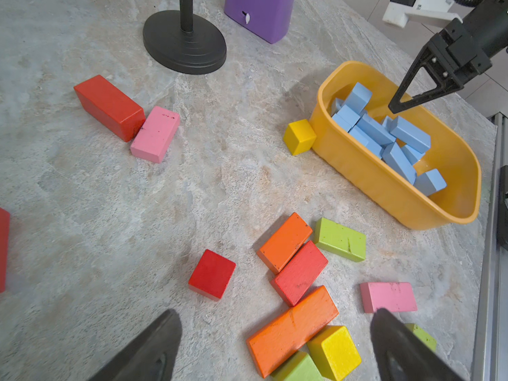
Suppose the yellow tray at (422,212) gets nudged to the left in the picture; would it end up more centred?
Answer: yes
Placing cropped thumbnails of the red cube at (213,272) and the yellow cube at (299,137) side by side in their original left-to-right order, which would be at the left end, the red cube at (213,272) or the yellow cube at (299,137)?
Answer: the red cube
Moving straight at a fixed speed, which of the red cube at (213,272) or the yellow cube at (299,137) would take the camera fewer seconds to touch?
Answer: the red cube
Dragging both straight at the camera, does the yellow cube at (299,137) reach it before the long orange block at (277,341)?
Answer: no
